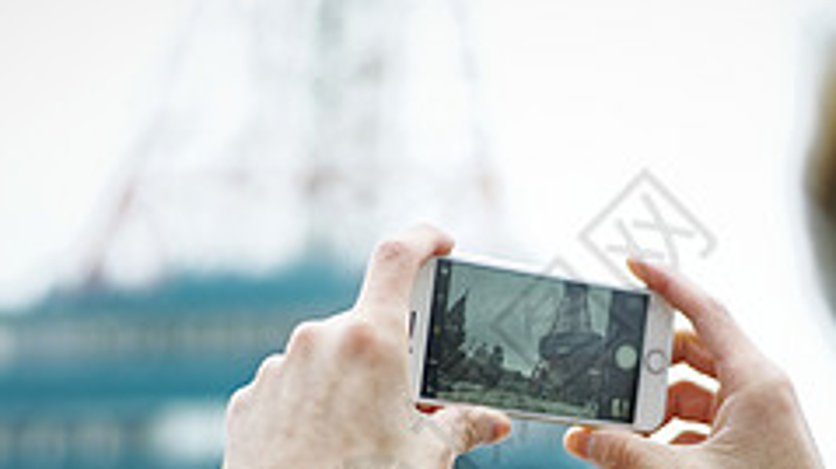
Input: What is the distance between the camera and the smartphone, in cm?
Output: 100.2 cm
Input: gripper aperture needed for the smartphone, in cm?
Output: 7.2 cm
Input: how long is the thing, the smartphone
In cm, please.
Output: 13.5 cm
